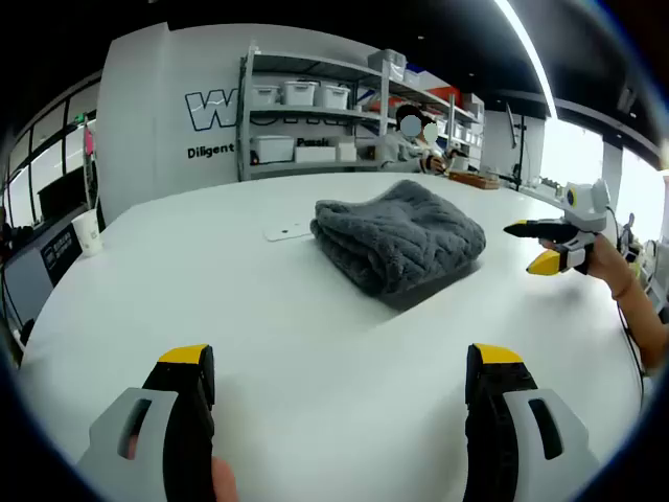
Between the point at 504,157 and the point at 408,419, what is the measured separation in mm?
6110

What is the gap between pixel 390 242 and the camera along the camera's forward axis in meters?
0.176

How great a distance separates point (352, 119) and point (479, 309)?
289.7cm

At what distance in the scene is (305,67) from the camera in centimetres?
174.5

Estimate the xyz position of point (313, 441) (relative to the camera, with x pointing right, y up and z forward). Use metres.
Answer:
(-0.014, -0.105, 0.088)

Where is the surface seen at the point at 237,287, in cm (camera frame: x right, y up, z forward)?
(-10.4, -3.7, 21.1)

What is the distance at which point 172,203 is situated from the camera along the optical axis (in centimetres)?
54.2

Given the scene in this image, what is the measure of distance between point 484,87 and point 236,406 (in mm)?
5880

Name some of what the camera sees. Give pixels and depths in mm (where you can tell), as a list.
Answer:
- grey folded towel (397, 238): 179 mm
- small white card (284, 231): 343 mm
- paper cup (89, 232)
- person (418, 141): 1567 mm
- white table (261, 314): 180 mm

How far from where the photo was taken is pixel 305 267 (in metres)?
0.252

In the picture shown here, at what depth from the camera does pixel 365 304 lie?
19.8 centimetres

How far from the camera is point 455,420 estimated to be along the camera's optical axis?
93 millimetres

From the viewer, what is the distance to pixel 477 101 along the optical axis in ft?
11.604

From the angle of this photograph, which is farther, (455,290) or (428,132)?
(428,132)

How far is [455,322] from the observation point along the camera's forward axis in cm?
17.4

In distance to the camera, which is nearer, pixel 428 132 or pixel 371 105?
pixel 428 132

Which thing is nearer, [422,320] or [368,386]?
[368,386]

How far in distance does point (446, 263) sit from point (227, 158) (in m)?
2.499
